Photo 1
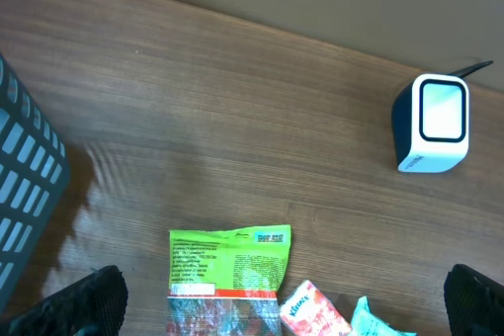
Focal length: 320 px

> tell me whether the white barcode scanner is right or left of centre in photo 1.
Right
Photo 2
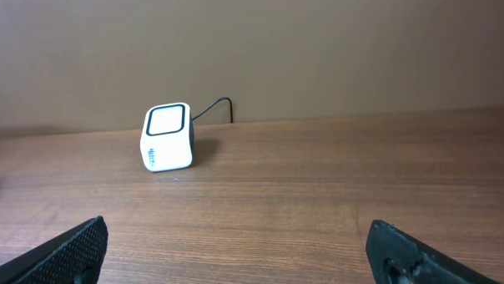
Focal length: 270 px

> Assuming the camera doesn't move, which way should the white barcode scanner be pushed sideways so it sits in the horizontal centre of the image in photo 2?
Right
